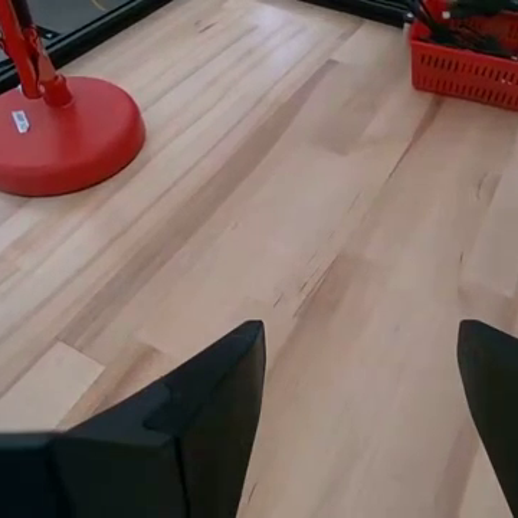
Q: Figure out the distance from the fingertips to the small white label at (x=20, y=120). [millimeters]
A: 441 millimeters.
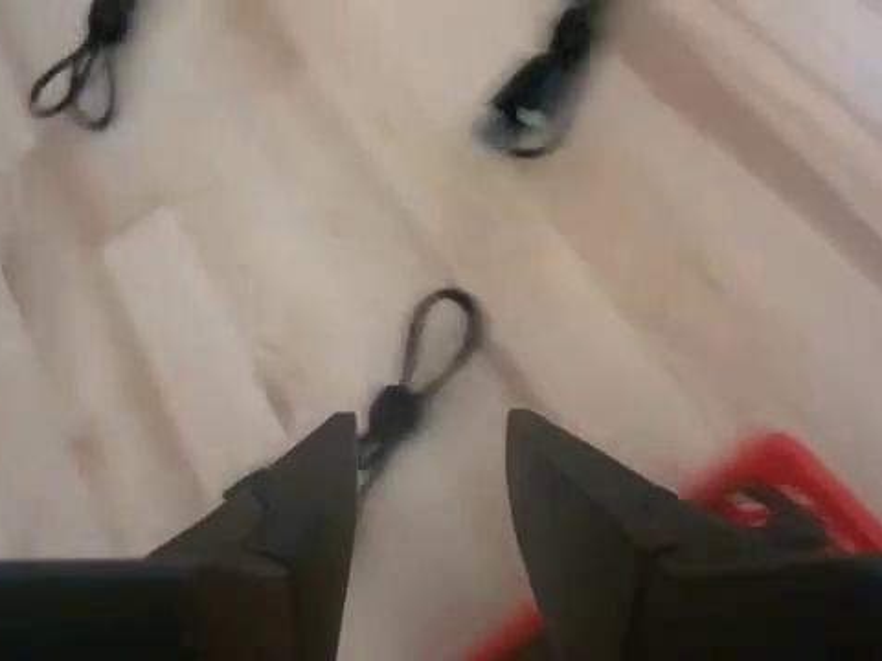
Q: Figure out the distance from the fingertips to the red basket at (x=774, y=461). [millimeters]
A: 109 millimeters.
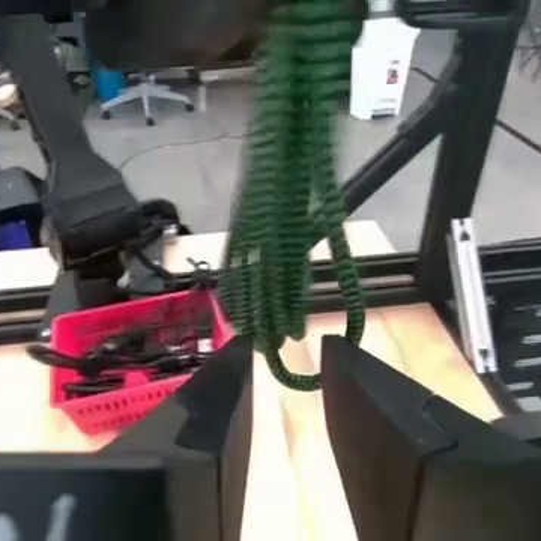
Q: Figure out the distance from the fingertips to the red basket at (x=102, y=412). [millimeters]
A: 328 millimeters.
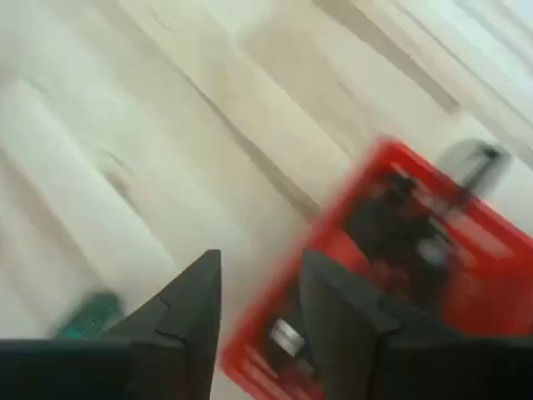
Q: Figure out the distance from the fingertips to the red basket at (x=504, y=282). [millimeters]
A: 176 millimeters.
